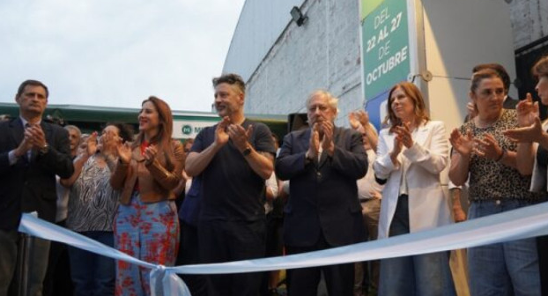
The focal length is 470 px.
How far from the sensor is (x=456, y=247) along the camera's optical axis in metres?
1.59

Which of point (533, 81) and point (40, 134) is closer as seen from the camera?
point (40, 134)

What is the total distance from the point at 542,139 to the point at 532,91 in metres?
3.45

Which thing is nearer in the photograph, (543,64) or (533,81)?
(543,64)

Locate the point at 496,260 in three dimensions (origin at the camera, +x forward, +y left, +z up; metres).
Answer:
(2.51, -1.18, -0.60)

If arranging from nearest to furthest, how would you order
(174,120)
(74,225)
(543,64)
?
(543,64), (74,225), (174,120)

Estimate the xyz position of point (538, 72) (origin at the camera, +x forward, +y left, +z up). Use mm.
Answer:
(2386, -1334, 379)

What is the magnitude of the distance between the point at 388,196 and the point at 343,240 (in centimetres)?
39

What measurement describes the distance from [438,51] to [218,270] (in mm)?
3542

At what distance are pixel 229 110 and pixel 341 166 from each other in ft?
2.72

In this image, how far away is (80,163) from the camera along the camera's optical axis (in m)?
4.06

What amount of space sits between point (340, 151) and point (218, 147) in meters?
0.77

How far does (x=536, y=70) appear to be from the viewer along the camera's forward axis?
7.87 ft

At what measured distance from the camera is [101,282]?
3439 millimetres

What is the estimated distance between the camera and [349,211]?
9.72 feet

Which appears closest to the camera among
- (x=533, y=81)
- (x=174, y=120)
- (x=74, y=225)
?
(x=74, y=225)

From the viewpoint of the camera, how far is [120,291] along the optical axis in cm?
304

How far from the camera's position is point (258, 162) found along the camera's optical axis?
2.92m

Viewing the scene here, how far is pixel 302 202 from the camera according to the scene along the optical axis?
301 centimetres

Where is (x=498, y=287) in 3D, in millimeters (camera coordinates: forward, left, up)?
(2493, -1185, -738)

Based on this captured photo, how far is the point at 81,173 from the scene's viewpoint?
4.04 metres

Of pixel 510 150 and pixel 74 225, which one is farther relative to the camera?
pixel 74 225

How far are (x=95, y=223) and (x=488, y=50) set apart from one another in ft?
13.7
